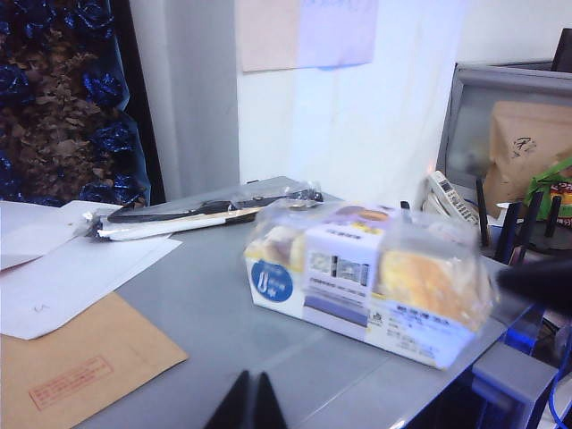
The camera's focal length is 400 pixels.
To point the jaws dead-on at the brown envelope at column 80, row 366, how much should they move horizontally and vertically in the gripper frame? 0.101m to the left / 0.091m down
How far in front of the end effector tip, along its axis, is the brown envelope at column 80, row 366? 0.081m
